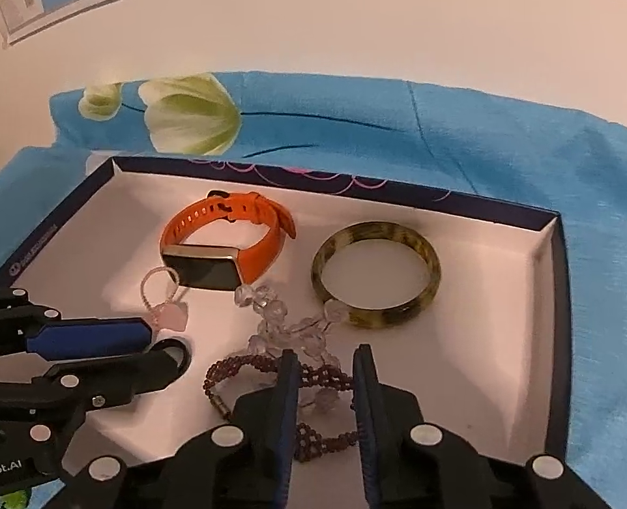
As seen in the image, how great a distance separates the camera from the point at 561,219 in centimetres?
16.2

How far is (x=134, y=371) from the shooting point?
5.72 inches

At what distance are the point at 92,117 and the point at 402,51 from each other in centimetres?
35.1

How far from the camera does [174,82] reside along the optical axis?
1.091 feet

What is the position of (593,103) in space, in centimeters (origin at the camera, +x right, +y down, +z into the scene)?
(18.3, -10.1, 20.1)

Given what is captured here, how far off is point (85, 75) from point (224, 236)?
34.7cm

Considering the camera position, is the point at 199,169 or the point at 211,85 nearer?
the point at 199,169

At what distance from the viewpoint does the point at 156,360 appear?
0.153 m

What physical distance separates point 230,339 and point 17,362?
5.36 inches

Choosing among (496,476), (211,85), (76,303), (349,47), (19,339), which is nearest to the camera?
(496,476)

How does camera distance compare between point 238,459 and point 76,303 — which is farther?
point 76,303

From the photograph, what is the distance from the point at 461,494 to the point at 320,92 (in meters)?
0.271

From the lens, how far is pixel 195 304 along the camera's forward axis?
196mm

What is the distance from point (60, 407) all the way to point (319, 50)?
274 mm

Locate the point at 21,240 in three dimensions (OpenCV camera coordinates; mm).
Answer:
(-244, -13, 268)

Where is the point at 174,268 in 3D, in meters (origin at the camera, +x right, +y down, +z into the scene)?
(-0.071, 0.007, 0.195)

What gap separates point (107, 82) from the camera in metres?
0.385

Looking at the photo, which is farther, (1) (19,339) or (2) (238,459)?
(1) (19,339)

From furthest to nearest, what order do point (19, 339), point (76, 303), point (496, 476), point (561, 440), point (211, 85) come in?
1. point (211, 85)
2. point (76, 303)
3. point (19, 339)
4. point (561, 440)
5. point (496, 476)

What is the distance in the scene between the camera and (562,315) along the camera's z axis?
13.6 cm

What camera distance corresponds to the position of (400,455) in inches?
2.94

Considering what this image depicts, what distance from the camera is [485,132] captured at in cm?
23.1
